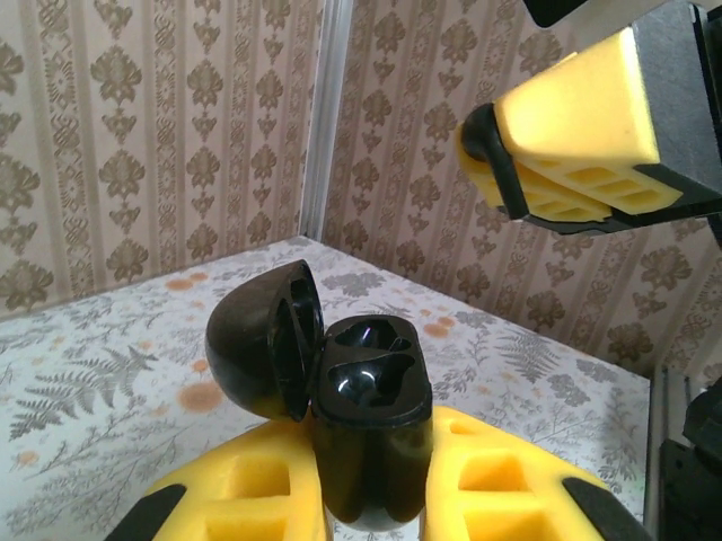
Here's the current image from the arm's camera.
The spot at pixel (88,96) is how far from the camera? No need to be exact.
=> ~56 centimetres
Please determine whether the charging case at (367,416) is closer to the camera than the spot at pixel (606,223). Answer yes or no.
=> Yes
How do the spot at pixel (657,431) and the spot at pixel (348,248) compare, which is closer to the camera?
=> The spot at pixel (657,431)
